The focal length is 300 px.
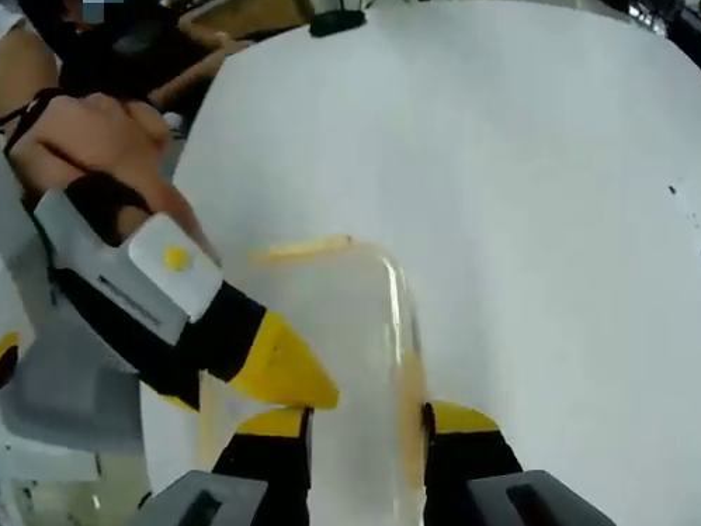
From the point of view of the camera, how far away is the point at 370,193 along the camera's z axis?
0.809 feet

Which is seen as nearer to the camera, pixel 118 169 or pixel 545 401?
pixel 118 169

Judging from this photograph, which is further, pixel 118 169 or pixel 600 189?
pixel 600 189

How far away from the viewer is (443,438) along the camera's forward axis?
76mm

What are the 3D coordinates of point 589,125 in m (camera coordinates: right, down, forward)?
(0.255, -0.149, 0.217)

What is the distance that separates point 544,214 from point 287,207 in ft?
0.729

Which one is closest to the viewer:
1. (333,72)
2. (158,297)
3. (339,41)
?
(158,297)

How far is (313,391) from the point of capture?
0.099m

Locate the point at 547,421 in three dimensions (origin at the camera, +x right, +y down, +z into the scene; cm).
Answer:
(13.1, 10.7, 14.7)

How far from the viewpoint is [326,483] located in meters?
0.169

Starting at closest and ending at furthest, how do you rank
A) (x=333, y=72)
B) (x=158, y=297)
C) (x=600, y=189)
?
1. (x=158, y=297)
2. (x=600, y=189)
3. (x=333, y=72)

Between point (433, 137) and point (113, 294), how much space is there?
0.271 m

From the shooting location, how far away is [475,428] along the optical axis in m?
0.078

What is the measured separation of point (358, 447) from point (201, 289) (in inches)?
6.33

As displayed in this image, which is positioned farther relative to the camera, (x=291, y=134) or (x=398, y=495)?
(x=291, y=134)

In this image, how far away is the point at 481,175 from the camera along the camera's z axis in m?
0.228

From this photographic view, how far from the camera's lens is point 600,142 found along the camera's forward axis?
0.207m

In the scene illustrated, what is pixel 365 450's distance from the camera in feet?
0.567

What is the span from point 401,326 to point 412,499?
0.413ft

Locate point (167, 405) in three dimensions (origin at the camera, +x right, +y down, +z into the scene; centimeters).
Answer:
(-17.5, 13.5, 22.1)

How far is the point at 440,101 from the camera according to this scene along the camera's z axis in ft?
0.891

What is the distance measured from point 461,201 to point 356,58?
277 mm

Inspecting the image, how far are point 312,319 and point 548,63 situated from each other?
0.427 meters
